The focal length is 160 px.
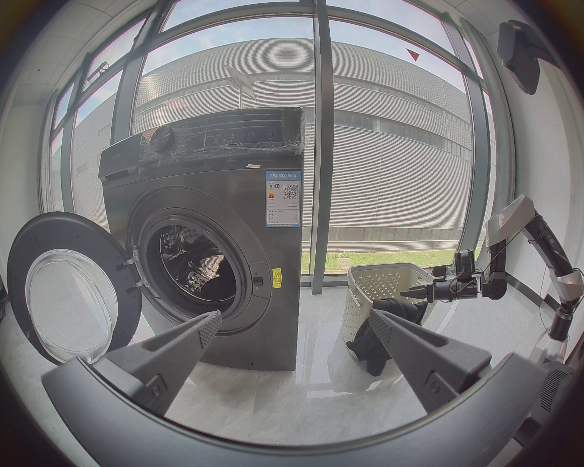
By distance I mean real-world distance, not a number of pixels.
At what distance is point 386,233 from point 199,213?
1138 millimetres

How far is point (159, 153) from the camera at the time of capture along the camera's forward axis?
0.26 m

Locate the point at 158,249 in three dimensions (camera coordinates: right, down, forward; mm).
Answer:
(-421, 52, 413)

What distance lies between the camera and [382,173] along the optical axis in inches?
35.02

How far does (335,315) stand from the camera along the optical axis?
2.699 ft

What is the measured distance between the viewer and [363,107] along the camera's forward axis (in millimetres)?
737

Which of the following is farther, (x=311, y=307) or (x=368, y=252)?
(x=368, y=252)

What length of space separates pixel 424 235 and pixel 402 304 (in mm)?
971

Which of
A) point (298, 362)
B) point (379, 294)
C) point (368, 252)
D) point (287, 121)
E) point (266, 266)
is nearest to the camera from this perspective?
point (287, 121)

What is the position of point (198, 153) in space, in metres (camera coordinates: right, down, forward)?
(-0.181, -0.154, 0.262)

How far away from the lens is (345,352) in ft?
1.93

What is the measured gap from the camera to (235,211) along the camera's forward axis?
1.016 ft

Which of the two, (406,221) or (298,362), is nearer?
(298,362)

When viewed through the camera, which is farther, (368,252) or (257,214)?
(368,252)

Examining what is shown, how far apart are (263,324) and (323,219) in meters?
0.61

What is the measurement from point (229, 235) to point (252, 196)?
10.1 centimetres

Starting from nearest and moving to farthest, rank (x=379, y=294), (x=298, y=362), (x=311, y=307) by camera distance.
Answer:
(x=298, y=362) < (x=379, y=294) < (x=311, y=307)

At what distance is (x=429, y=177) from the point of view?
891 millimetres

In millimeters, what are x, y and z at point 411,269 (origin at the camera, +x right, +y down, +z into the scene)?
(580, 178, 641)

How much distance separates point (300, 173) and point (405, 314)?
0.52 meters

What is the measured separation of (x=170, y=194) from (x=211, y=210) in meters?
0.11

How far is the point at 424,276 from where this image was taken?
57.5 cm

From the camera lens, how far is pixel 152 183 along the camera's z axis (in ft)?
0.93
